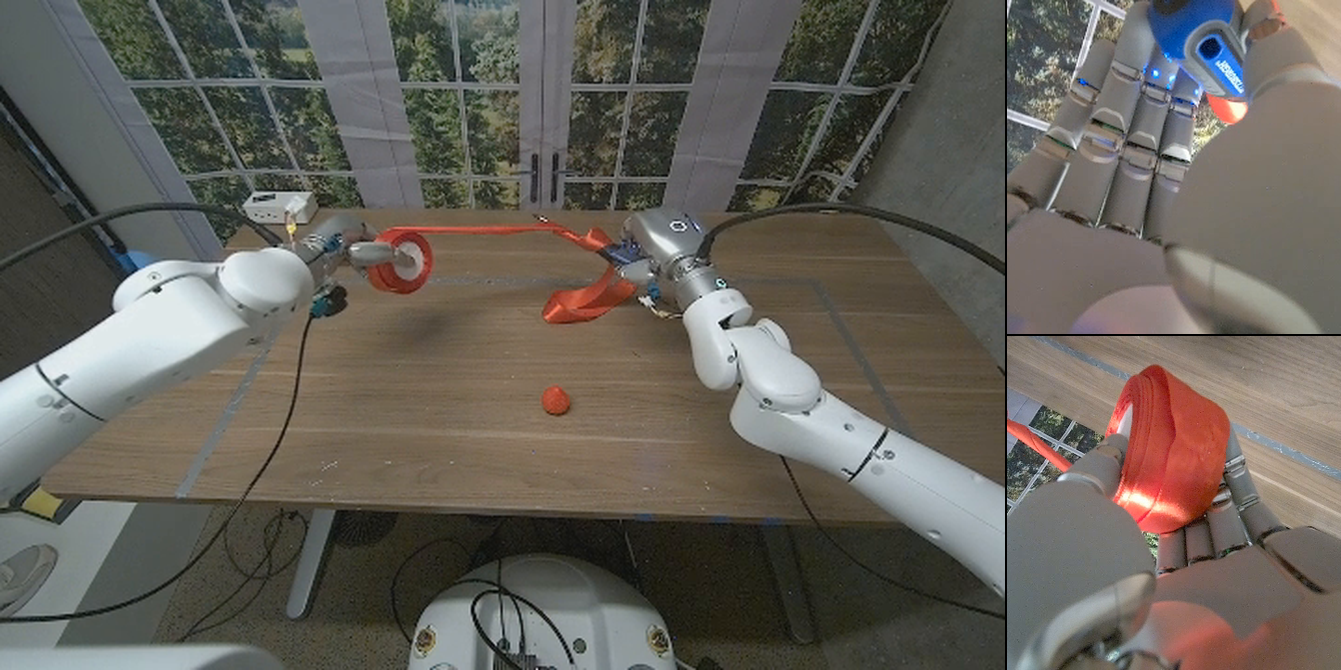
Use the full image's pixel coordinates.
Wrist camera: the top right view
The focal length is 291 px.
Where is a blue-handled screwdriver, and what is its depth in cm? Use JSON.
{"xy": [1196, 24], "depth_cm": 9.9}
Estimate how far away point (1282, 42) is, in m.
0.086
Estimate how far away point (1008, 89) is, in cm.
44.7
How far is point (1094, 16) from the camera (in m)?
0.461
